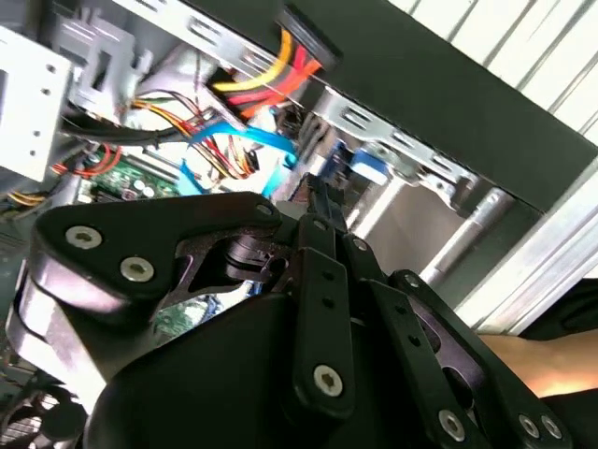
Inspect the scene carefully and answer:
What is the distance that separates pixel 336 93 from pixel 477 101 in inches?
2.28

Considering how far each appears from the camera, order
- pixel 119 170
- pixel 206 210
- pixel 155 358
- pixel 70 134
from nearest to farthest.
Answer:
pixel 155 358 → pixel 206 210 → pixel 70 134 → pixel 119 170

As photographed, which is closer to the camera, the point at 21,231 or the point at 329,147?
the point at 329,147

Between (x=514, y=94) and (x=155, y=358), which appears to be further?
(x=514, y=94)

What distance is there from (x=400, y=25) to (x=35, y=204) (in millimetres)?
303

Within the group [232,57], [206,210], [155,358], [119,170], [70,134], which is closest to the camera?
[155,358]

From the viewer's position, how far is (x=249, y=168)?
0.949 ft

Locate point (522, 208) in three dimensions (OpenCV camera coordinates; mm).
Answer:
(107, -7, 174)

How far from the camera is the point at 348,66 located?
0.468 ft

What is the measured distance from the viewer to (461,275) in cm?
19.1

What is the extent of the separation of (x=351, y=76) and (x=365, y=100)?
0.011 m

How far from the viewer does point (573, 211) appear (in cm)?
37.1

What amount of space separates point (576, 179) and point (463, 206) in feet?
0.164

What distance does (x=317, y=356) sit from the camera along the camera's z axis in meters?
0.067

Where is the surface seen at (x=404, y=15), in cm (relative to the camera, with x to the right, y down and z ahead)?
(3.9, -7.6, 13.5)

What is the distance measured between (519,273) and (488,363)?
36.9 centimetres

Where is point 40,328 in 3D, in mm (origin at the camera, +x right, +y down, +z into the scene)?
(-51, 21, 73)

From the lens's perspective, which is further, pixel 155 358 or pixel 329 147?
pixel 329 147

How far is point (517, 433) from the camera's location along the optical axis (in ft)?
0.250

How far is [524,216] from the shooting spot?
17.5cm

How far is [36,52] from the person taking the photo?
0.147 m

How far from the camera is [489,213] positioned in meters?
0.180

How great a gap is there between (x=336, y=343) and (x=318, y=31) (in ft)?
0.376
